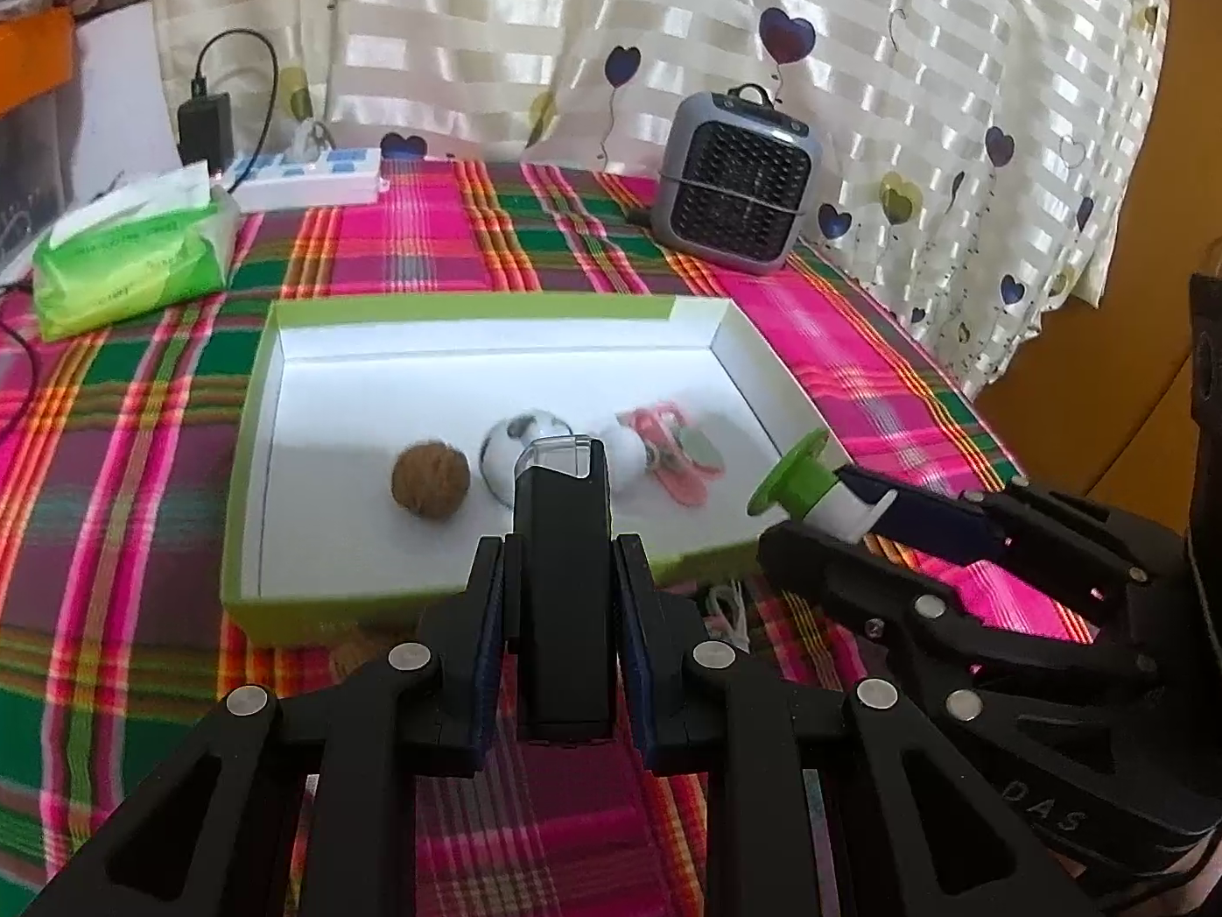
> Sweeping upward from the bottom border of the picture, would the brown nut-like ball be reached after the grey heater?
no
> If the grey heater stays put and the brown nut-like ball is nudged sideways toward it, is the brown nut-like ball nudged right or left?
right
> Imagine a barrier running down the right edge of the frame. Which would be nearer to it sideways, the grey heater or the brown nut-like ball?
the grey heater
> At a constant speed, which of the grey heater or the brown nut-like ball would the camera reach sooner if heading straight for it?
the brown nut-like ball
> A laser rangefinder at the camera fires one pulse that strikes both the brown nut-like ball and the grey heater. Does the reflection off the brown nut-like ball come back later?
no
